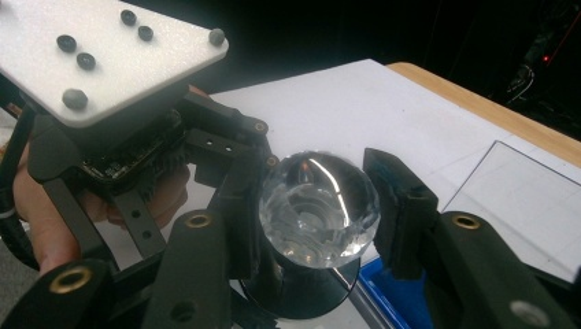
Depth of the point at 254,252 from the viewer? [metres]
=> 0.079 metres.
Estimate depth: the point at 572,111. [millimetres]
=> 1475 millimetres.
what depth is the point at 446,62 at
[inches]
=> 51.3 inches.
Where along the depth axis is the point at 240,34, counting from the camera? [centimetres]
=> 103.5 centimetres.
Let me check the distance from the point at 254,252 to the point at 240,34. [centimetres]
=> 107.9 centimetres.
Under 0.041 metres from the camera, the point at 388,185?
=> No.
